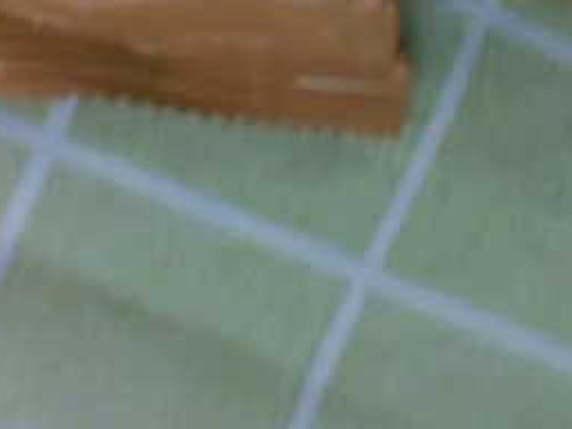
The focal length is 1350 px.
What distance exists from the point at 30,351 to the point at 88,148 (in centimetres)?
2.8

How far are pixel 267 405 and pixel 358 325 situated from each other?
0.055 ft

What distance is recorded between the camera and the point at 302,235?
182 millimetres

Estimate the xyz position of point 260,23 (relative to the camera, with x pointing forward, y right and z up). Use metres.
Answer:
(0.164, -0.003, 0.023)

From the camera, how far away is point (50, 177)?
17.4cm

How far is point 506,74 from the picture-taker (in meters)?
0.184

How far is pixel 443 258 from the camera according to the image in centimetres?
18.6

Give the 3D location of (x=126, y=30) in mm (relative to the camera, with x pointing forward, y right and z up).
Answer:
(162, -19, 22)

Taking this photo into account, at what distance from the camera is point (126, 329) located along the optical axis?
7.06 inches

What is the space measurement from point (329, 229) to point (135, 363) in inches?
1.23

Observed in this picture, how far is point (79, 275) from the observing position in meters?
0.177

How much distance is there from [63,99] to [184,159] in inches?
0.67

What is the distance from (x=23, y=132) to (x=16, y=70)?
0.010 meters

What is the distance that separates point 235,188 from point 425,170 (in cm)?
2.6

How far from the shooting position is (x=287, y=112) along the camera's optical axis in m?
0.172

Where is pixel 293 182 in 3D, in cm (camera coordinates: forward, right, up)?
(18.0, 0.1, 0.4)

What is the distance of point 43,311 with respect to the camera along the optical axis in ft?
0.581

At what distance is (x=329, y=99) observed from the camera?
0.172 m
